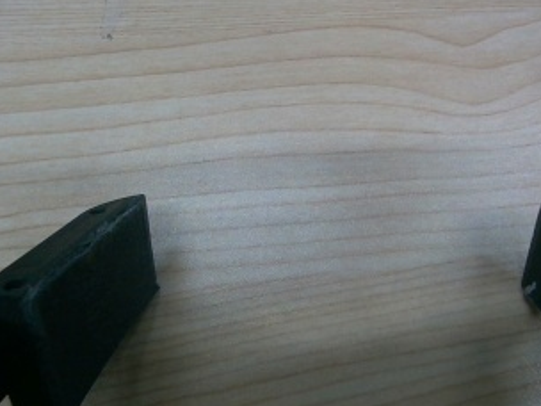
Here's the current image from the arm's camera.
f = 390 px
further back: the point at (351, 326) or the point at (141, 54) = the point at (141, 54)
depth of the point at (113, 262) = 7 cm
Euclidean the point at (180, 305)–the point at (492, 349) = 7 cm
